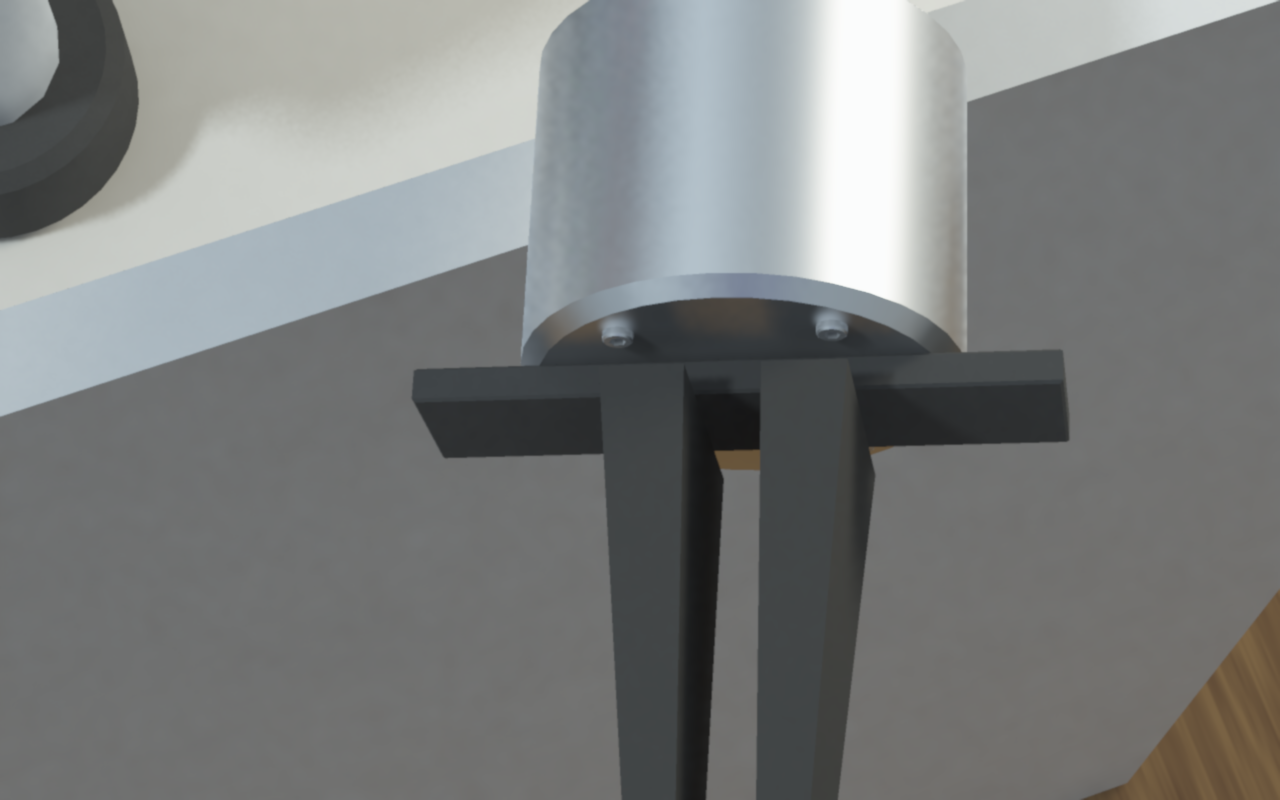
The image puts pixel (877, 399) at a depth of 515 millimetres.
Pixel (602, 394) lies at roughly 506 millimetres from the camera.
Between pixel (745, 398) and pixel (902, 673), the one that comes first in depth is pixel (745, 398).
The estimated distance from pixel (902, 673) to pixel (877, 399) is 603 millimetres.
From the lens, pixel (14, 538) is about 659 millimetres away.
Measured from the camera, pixel (863, 541) is 530 millimetres away.
From pixel (361, 314) to pixel (863, 541) it is 126 millimetres.
